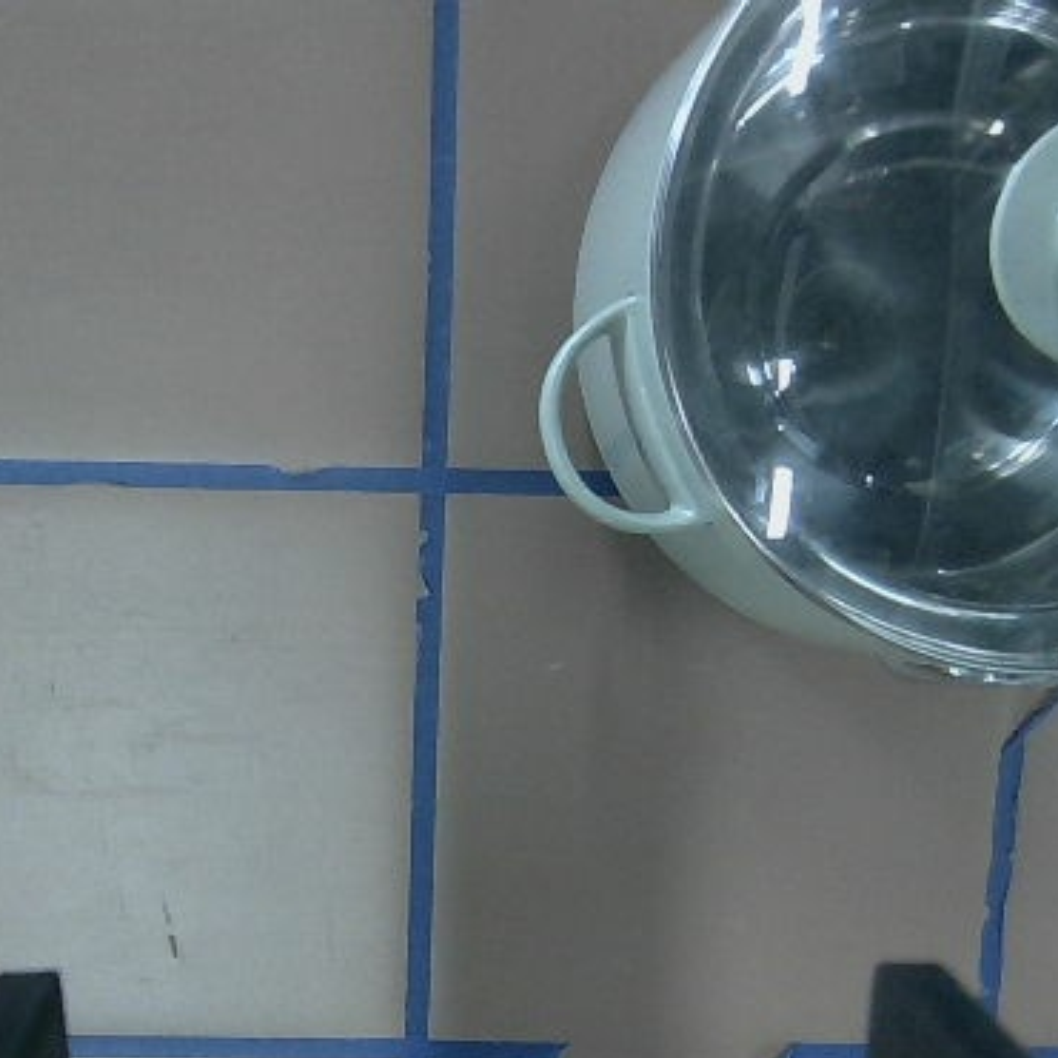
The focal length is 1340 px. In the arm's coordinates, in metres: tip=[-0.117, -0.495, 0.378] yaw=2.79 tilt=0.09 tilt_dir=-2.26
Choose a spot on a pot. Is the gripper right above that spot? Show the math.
Pot: pixel (911, 349)
Going straight down, the gripper lands at: (391, 662)
Offset right in the image ≈ 0.170 m
Offset up in the image ≈ 0.110 m
Image right, in the arm's axes = (cos(yaw), sin(yaw)) = (cos(2.79), sin(2.79)) = (-0.939, 0.344)
Image up, in the arm's axes = (-sin(yaw), cos(yaw)) = (-0.344, -0.939)
Move = offset right * image right + offset up * image up = 0.170 * (-0.939, 0.344) + 0.110 * (-0.344, -0.939) = (-0.197, -0.045) m
New position = tip + move = (-0.117, -0.495) + (-0.197, -0.045) = (-0.314, -0.540) m
Length of the move = sqrt((-0.197)^2 + (-0.045)^2) = 0.202 m
Lined up (within 0.02 m)? 0.202 >= 0.02, so no
